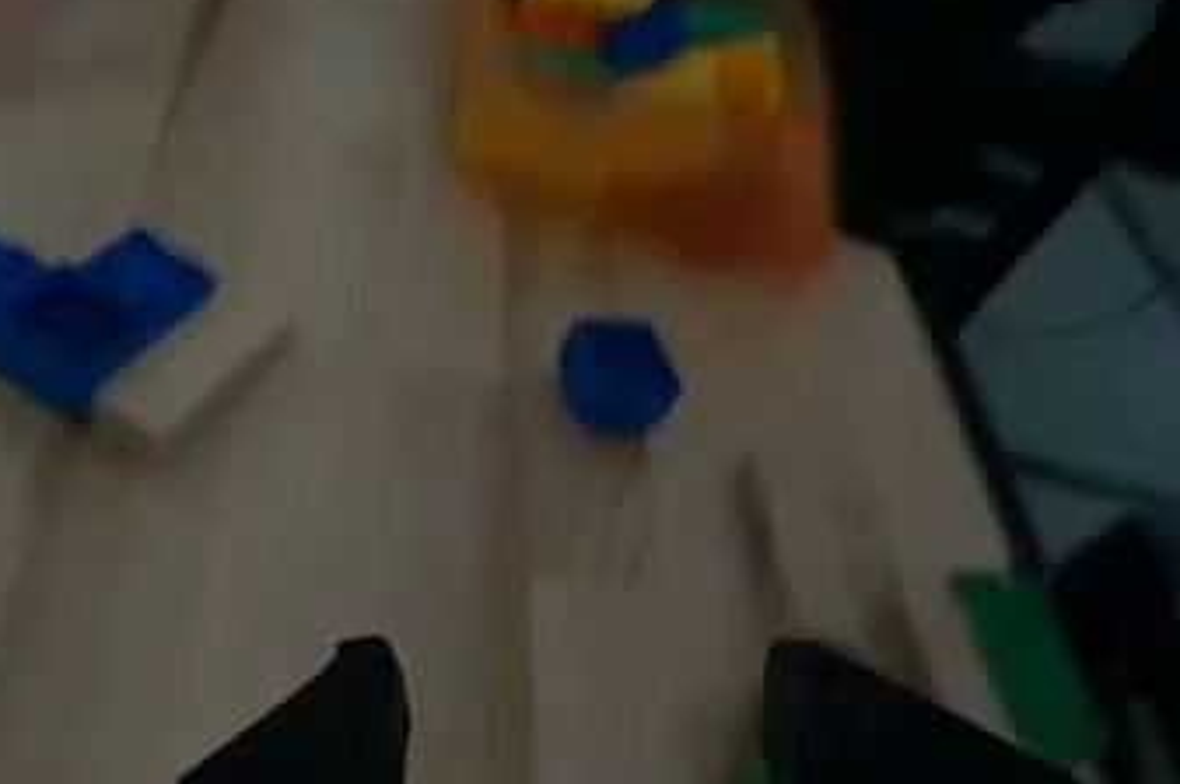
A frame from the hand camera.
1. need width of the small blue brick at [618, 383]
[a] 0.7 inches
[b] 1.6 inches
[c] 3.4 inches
b
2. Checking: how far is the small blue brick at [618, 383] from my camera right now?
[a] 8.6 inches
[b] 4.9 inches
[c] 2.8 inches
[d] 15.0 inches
d
